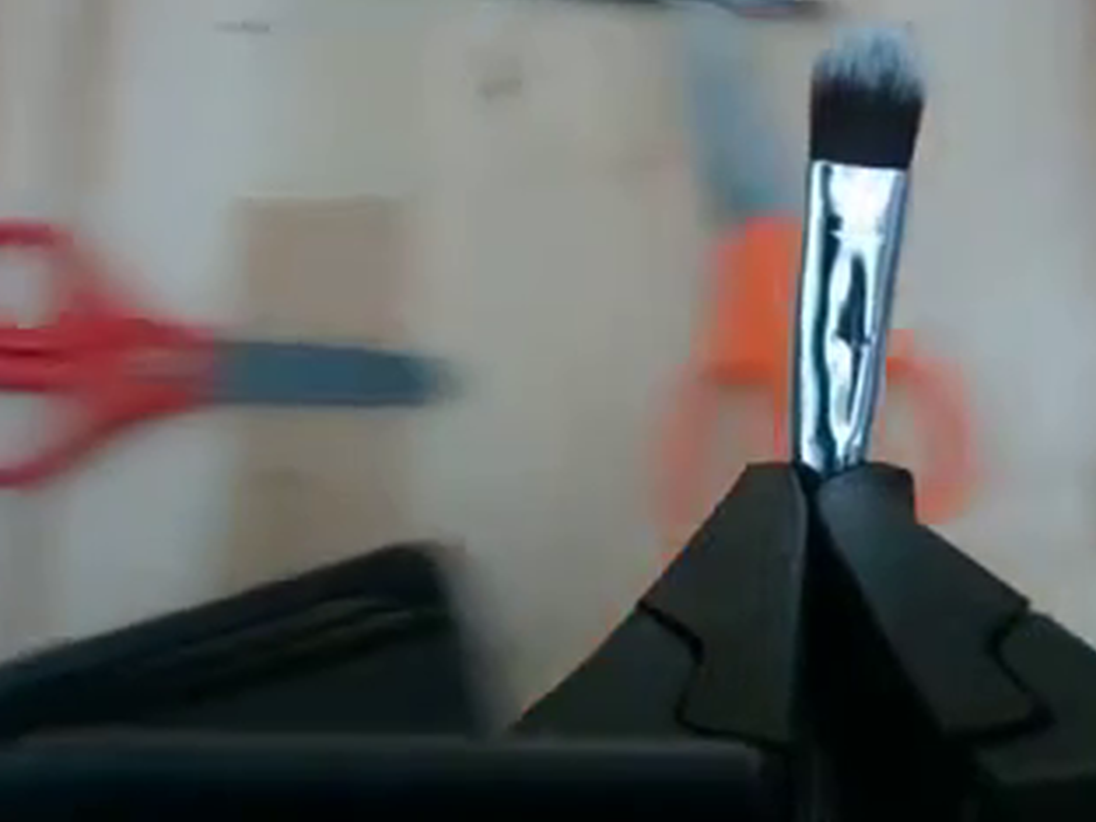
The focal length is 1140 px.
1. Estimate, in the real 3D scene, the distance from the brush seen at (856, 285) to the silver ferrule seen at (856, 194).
roughly 0.8 centimetres
